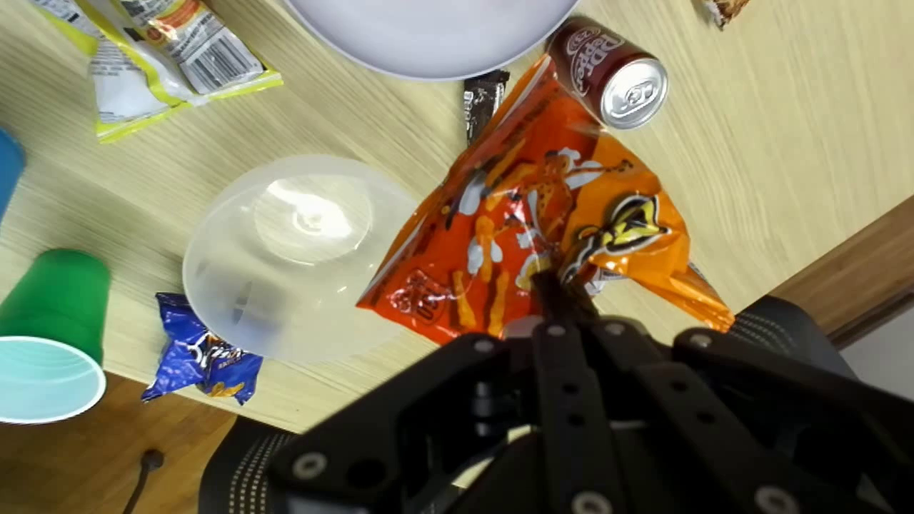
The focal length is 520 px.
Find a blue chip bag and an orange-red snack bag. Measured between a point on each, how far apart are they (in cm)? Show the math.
Blue chip bag: pixel (204, 363), depth: about 47.4 cm
Orange-red snack bag: pixel (550, 202), depth: about 16.2 cm
Gap across the image: about 28.6 cm
Depth gap = 47.4 - 16.2 = 31.2 cm
Total distance = sqrt(gap across the image^2 + depth gap^2) = sqrt(28.6^2 + 31.2^2) = 42.3 cm
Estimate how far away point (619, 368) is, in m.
0.109
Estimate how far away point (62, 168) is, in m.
0.399
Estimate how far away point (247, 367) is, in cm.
53.2
